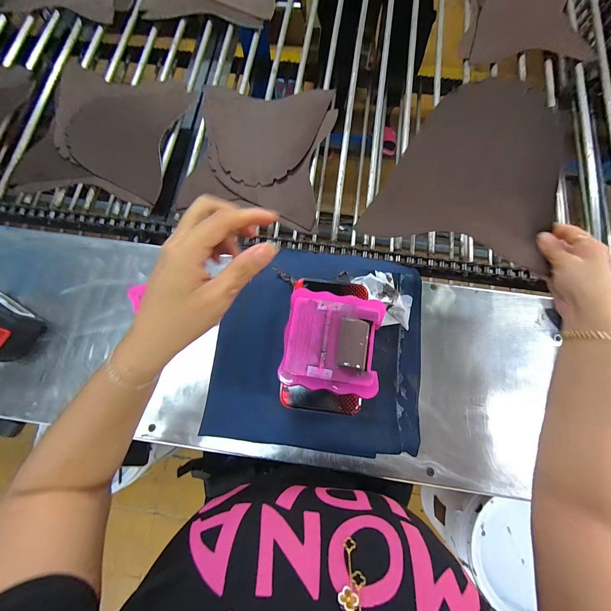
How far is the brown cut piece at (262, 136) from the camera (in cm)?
54.4
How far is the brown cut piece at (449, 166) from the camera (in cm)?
37.4
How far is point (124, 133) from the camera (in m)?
0.546
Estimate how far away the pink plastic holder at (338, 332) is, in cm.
31.1
